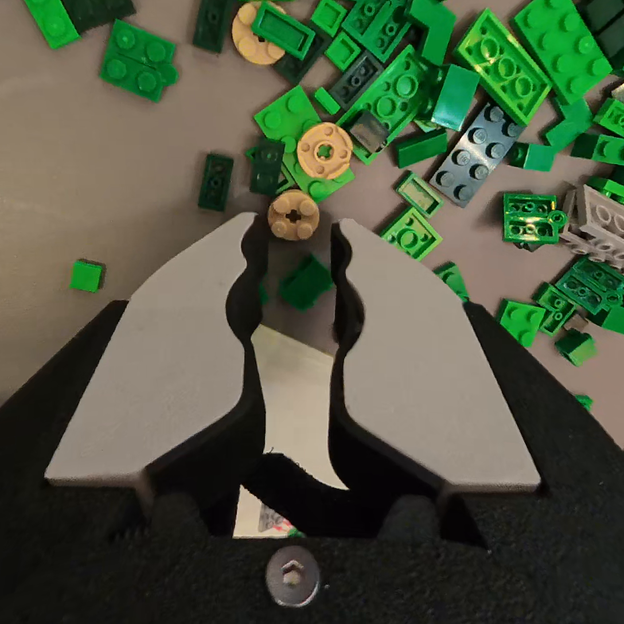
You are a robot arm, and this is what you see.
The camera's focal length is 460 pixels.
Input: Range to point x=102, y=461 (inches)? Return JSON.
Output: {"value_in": 2.6}
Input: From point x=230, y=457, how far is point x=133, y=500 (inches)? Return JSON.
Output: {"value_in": 0.6}
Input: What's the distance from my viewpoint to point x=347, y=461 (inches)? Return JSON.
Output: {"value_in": 3.0}
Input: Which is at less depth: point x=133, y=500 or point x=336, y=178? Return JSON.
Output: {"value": "point x=133, y=500"}
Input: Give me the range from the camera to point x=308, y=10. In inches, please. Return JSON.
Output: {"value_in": 4.7}
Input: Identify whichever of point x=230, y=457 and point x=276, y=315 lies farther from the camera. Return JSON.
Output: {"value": "point x=276, y=315"}
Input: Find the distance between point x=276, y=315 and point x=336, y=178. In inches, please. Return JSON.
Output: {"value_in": 2.0}
